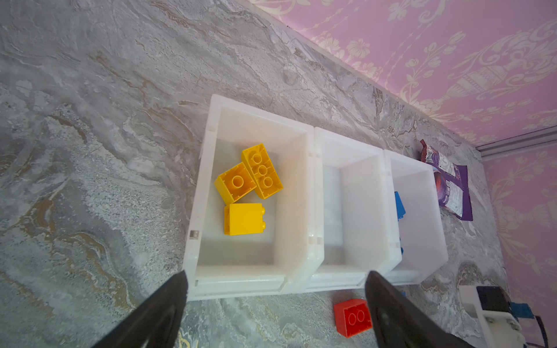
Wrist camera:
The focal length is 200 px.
Q1. Viewed upside down, would the yellow lego seen at [256, 160] look lower in the photo than the red lego seen at [352, 318]?
A. no B. yes
A1. B

Q2. Suppose an object were set at the exact midpoint of the yellow lego seen at [256, 160] and the red lego seen at [352, 318]. Would it show up left of the yellow lego seen at [256, 160] in the image?
A. no B. yes
A2. A

Q3. If you spun the picture half a turn, which of the red lego seen at [352, 318] or the yellow lego seen at [256, 160] would sit lower in the frame?
A. the red lego B. the yellow lego
A3. B

Q4. If I drag the red lego seen at [352, 318] straight toward the yellow lego seen at [256, 160], which way does it move in the image, right or left?
A. left B. right
A4. A

